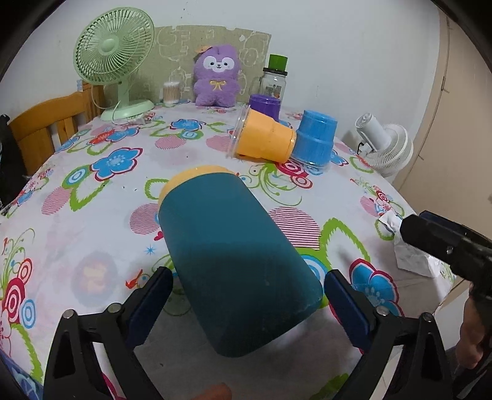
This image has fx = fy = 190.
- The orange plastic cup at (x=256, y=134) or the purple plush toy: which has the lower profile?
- the orange plastic cup
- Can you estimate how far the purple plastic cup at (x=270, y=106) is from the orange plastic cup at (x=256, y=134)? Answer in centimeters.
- 9.1 centimeters
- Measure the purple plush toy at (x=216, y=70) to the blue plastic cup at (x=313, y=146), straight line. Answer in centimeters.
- 40.6 centimeters
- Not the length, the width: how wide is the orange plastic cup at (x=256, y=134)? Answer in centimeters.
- 8.0 centimeters
